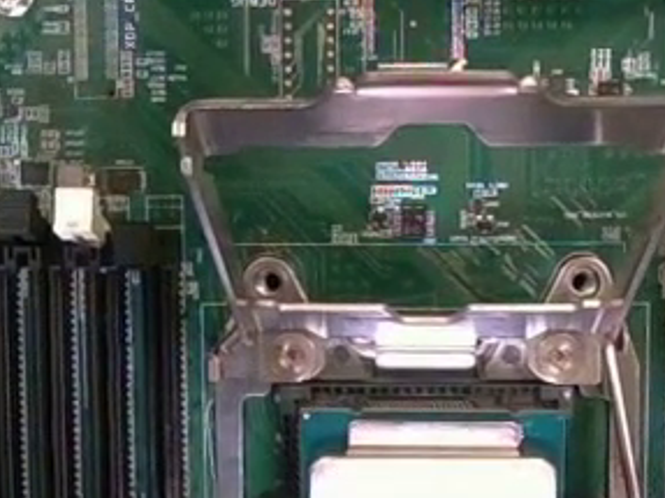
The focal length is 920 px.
[request] What is the direct line distance between the point at column 184, row 160 and the point at column 605, row 318, in metres?
[reply] 0.083
[request] What depth would a depth sensor at the camera report for the point at column 156, row 452, in metres?
[reply] 0.168
[request] The point at column 360, row 181 from the point at column 554, row 38, distance, in metres?
[reply] 0.043
[request] Estimate the distance between the camera and the point at column 184, row 160. Give it in metres.
[reply] 0.109
[request] Can you estimate how far the point at column 156, row 452 is from the point at column 54, row 401, in metres?
[reply] 0.021
[request] Quick one: depth of the point at column 605, row 318, in metres?
[reply] 0.156
